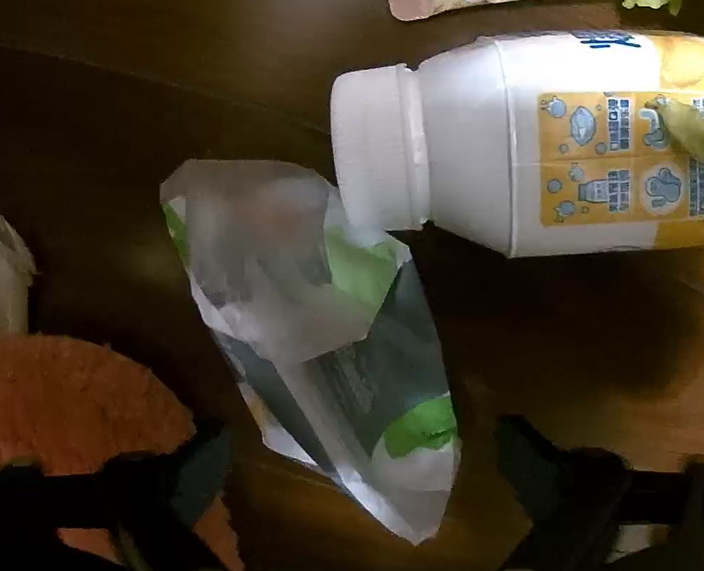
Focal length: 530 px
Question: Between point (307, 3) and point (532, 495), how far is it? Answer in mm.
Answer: 142

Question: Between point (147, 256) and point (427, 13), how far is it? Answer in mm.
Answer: 123

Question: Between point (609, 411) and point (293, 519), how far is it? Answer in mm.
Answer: 152

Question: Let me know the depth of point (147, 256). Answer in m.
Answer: 0.182

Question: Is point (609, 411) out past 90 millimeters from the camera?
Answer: Yes

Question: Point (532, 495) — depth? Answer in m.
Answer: 0.106

